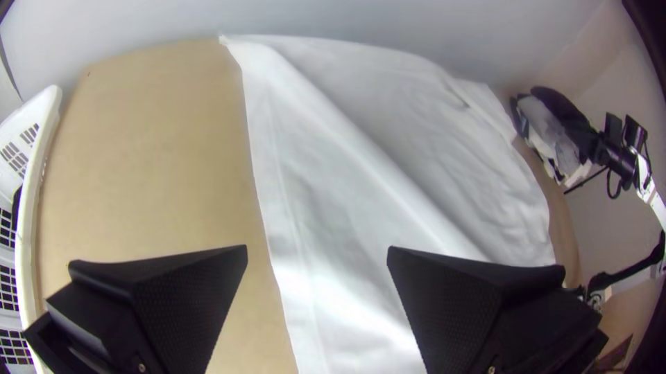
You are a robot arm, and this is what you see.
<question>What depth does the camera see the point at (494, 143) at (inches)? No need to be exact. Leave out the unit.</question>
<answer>14</answer>
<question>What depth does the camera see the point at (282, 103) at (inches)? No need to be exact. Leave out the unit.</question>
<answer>10</answer>
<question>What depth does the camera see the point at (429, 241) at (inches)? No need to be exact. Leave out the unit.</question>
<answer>9</answer>
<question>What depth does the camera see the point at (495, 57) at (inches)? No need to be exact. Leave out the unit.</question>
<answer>21</answer>
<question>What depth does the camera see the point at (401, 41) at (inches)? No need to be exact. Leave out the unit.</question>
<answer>19</answer>
